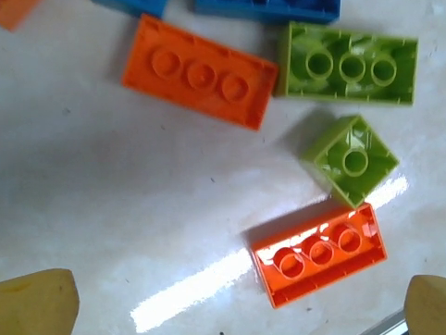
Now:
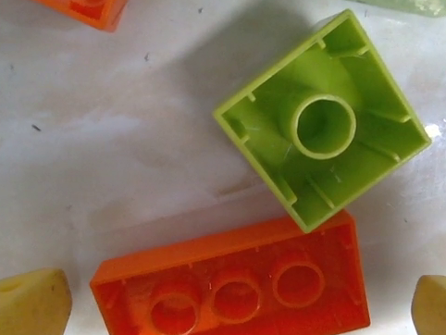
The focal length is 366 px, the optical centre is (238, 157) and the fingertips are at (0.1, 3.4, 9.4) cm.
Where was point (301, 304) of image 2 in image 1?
[352, 252]
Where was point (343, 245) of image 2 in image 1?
[368, 218]
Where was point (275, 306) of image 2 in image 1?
[339, 258]
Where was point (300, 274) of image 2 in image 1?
[350, 236]
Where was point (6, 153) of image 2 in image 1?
[197, 194]
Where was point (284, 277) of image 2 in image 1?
[343, 238]
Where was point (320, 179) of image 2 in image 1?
[355, 186]
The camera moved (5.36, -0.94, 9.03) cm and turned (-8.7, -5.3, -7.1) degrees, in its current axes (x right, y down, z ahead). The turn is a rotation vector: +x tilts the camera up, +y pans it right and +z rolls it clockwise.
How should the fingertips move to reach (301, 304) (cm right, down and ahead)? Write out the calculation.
In image 1: (352, 252)
Lens distortion: small
Corrected for the turn = (352, 252) rotated by (8.7, 5.3, 7.1) degrees = (377, 212)
Parallax in y = 212 - 304 = -92 px
Pixels from centre = 212 - 157 = 55 px
Depth = (focal length * move down - pixels from centre * move ahead) / parallax = (366 * (-0.94) - 55 * 9.03) / (-92) = (-344.04 - 496.65) / (-92) = -840.69 / (-92) = 9.1 cm
Right of the camera = (x - centre x) * depth / focal length = (301 - 238) * 9.1 / 366 = 1.6 cm
Down from the camera = (y - centre y) * depth / focal length = (304 - 157) * 9.1 / 366 = 3.7 cm
From the fingertips = (right, down, depth) - fingertips = (1.6, 3.7, 9.1) - (0.1, 3.4, 9.4) = (1.5, 0.3, -0.3) cm
If I closed now, would that point be between the fingertips? yes
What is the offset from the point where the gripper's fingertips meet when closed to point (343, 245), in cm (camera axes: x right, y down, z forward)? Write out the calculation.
In image 1: (368, 218)
Lens distortion: small
Corrected for the turn = (368, 218) rotated by (8.7, 5.3, 7.1) degrees = (399, 181)
Parallax in y = 181 - 245 = -64 px
Pixels from centre = 181 - 157 = 24 px
Depth = (focal length * move down - pixels from centre * move ahead) / parallax = (366 * (-0.94) - 24 * 9.03) / (-64) = (-344.04 - 216.72) / (-64) = -560.76 / (-64) = 8.8 cm
Right of the camera = (x - centre x) * depth / focal length = (343 - 238) * 8.8 / 366 = 2.5 cm
Down from the camera = (y - centre y) * depth / focal length = (245 - 157) * 8.8 / 366 = 2.1 cm
From the fingertips = (right, down, depth) - fingertips = (2.5, 2.1, 8.8) - (0.1, 3.4, 9.4) = (2.4, -1.3, -0.6) cm
If I closed now, would that point be between the fingertips? maybe
